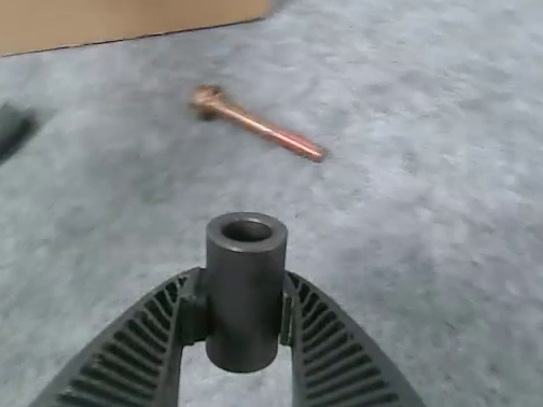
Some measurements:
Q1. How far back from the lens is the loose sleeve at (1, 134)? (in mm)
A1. 256

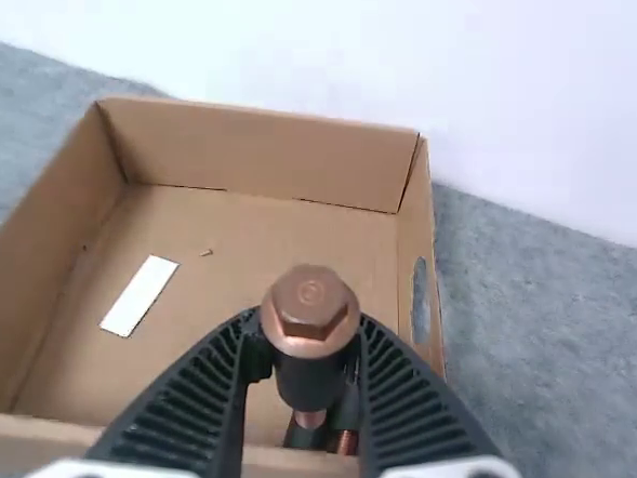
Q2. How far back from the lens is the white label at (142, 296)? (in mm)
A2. 274

